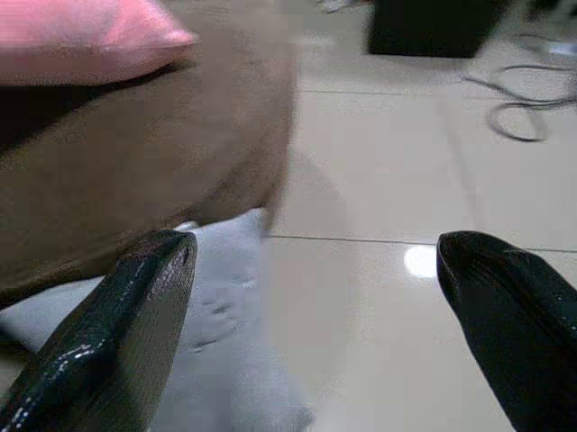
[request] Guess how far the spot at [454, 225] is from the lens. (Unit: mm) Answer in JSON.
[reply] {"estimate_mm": 805}
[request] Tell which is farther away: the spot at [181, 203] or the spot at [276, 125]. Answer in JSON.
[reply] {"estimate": "spot at [276, 125]"}
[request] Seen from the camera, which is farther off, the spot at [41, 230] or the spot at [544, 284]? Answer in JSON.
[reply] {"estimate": "spot at [41, 230]"}
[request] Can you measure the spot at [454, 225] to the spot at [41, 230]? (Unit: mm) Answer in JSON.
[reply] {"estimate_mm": 756}
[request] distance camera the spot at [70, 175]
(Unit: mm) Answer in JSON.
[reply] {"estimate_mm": 404}
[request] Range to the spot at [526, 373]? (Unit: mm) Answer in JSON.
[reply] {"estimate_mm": 69}
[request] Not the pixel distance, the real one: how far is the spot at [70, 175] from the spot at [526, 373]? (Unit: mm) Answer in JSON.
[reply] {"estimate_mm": 445}
